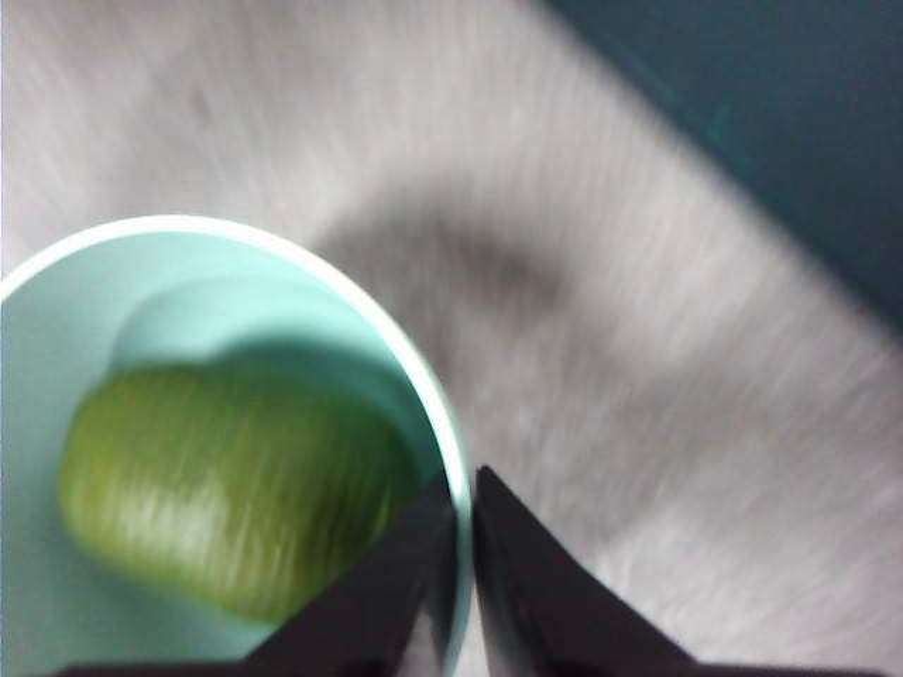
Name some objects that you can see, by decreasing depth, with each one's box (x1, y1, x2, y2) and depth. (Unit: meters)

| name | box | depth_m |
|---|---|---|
| dark teal object | [547, 0, 903, 330] | 0.155 |
| light green bowl | [0, 216, 473, 677] | 0.131 |
| green avocado | [58, 365, 418, 623] | 0.117 |

